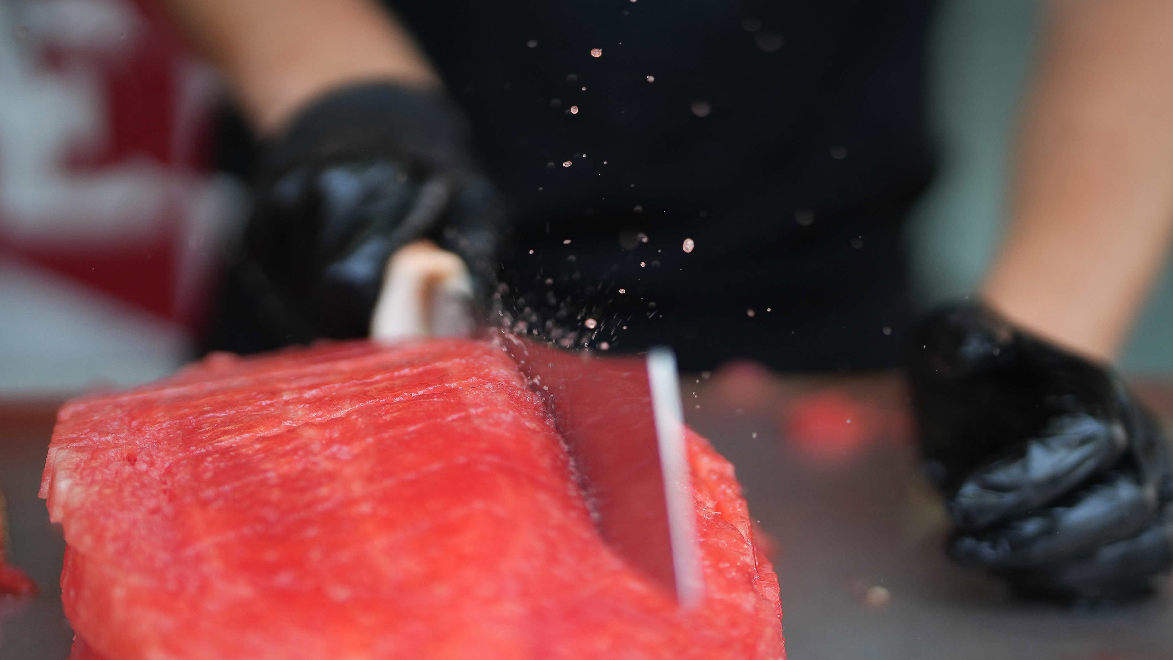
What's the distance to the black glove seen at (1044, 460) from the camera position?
28.8 in
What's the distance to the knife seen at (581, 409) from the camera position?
23.6 in
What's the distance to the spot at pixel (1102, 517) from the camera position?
29.1 in
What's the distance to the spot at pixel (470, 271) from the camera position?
33.1 in
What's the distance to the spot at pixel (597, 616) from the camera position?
21.2 in
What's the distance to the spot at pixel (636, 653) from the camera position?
21.2 in
